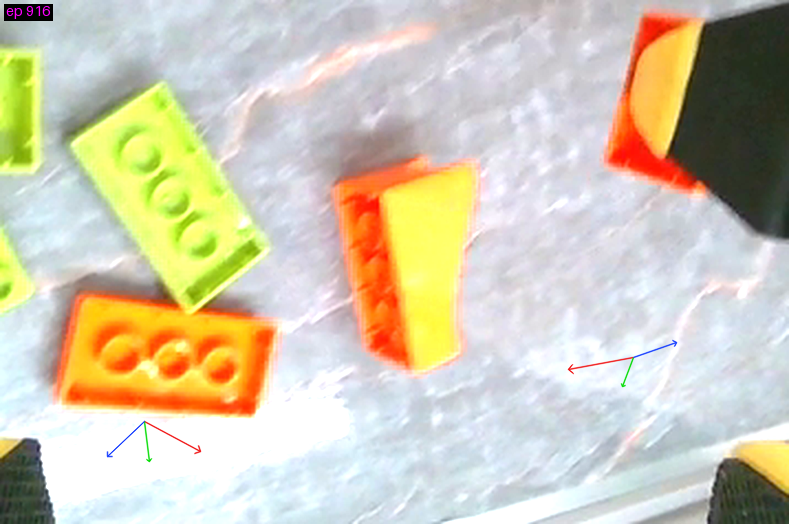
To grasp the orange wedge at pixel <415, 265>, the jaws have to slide right.
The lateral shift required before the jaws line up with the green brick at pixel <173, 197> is 6.3 centimeters to the left.
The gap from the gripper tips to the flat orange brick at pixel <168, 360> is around 18.6 centimeters.
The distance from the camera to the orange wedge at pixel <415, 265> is 28.5 centimeters.
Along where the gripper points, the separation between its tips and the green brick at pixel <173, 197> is 16.3 centimeters.
